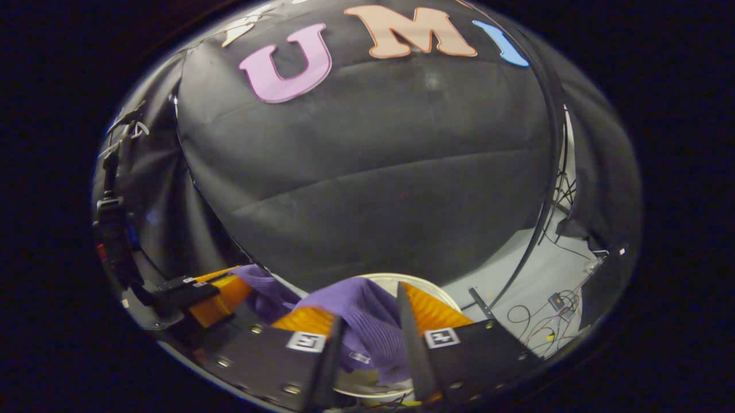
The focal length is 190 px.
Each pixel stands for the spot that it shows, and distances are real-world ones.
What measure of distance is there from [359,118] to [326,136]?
0.329 feet

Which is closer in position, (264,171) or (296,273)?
(264,171)

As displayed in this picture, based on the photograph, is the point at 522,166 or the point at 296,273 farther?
the point at 296,273

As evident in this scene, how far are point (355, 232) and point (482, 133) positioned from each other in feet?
1.699

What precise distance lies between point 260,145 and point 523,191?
35.40 inches

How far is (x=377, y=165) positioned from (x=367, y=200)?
0.381 feet

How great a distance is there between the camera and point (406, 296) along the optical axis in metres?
0.114

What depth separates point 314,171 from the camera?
1.565ft

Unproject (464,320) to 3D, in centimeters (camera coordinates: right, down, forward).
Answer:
(5.4, 7.0, 7.5)

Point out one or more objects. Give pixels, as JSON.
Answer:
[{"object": "hamper", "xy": [425, 287]}]

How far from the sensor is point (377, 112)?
405 mm

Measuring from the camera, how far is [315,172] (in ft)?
1.573

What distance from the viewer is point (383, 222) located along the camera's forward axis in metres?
0.555

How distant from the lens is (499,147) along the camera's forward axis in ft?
1.410

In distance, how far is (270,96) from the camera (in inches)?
14.41

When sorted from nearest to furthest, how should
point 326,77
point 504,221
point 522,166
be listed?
point 326,77
point 522,166
point 504,221

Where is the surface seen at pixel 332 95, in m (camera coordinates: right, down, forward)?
(-0.094, -0.337, 0.379)

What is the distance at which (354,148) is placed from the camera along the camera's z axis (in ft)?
1.478
